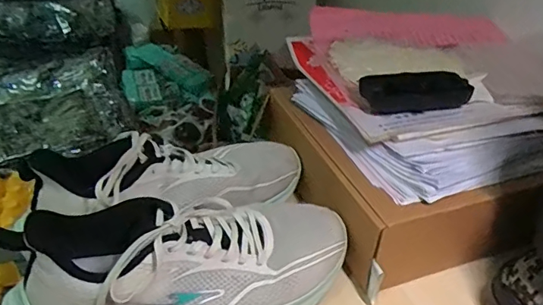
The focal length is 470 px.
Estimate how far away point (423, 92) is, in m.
0.479
